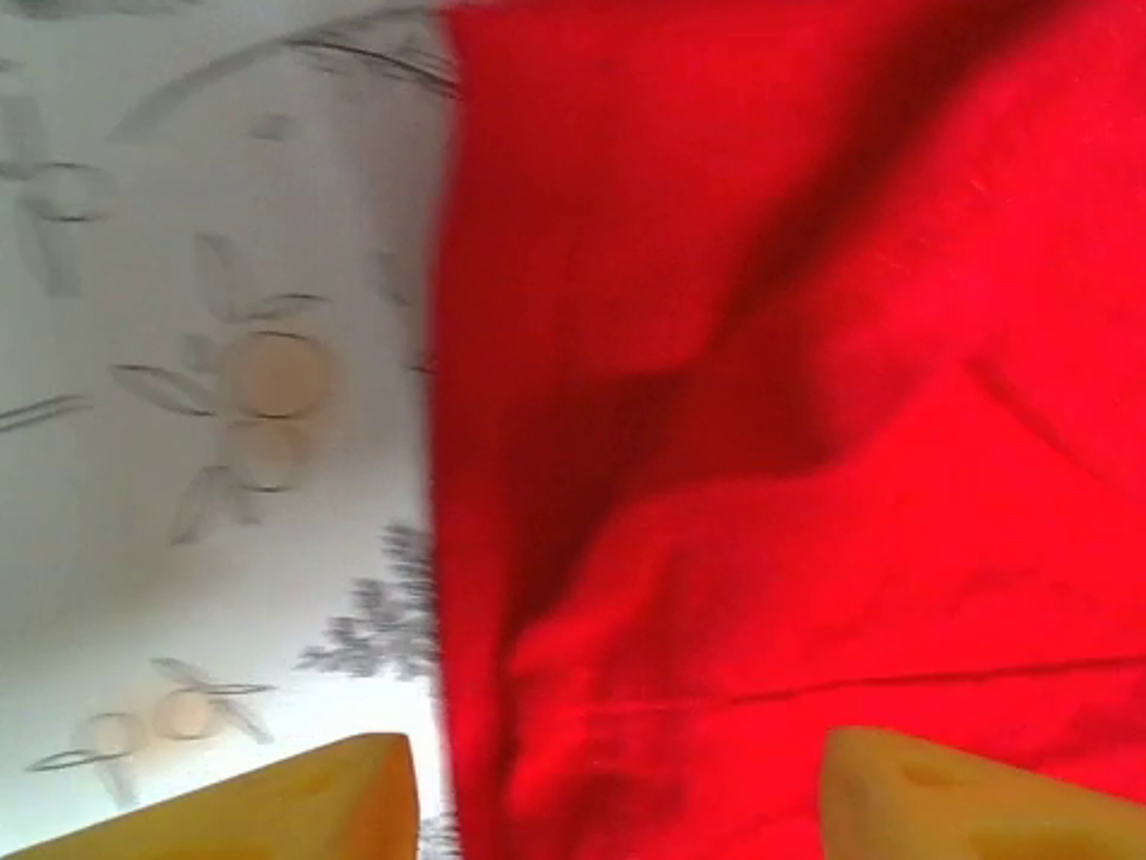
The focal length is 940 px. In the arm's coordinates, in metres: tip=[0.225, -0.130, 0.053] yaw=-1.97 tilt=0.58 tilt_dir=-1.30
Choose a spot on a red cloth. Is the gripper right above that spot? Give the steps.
Red cloth: pixel (899, 289)
Going straight down, the gripper lands at: (488, 654)
Offset right in the picture ≈ 0.047 m
Offset up in the picture ≈ 0.049 m
Picture right, in the arm's axes = (cos(yaw), sin(yaw)) = (cos(-1.97), sin(-1.97)) = (-0.389, -0.921)
Picture up, in the arm's axes = (-sin(yaw), cos(yaw)) = (0.921, -0.389)
Move = offset right × picture right + offset up × picture up = 0.047 × (-0.389, -0.921) + 0.049 × (0.921, -0.389) = (0.027, -0.062) m
Goal = tip + move = (0.225, -0.130) + (0.027, -0.062) = (0.252, -0.192) m
Length of the move = √(0.027² + (-0.062)²) = 0.068 m
Lined up (within 0.02 m)? 0.068 ≥ 0.02, so no
